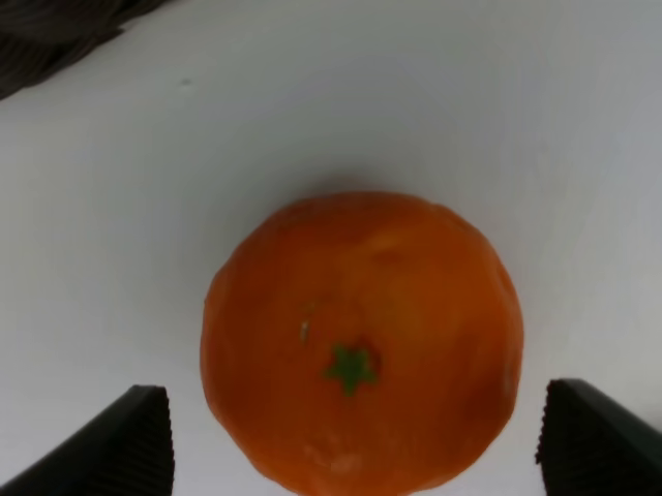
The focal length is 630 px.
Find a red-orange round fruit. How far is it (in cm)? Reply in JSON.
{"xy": [362, 351], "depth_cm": 13.5}
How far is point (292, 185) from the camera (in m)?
0.179
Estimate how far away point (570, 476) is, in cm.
11.0
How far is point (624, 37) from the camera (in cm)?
16.8
